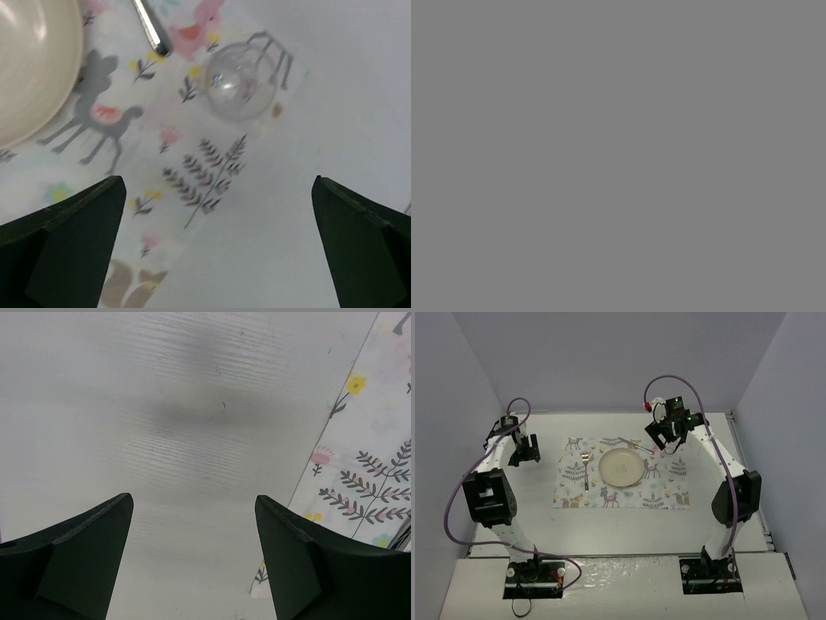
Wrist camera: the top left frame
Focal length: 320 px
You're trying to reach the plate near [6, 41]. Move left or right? Left, that's it.
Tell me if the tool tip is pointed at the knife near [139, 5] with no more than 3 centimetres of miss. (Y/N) N
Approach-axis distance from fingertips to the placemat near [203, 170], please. I'd say 11.4 centimetres.
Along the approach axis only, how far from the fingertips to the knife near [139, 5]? Around 19.6 centimetres forward.
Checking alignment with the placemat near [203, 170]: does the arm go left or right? Left.
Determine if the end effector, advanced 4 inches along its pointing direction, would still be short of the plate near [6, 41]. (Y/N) Y
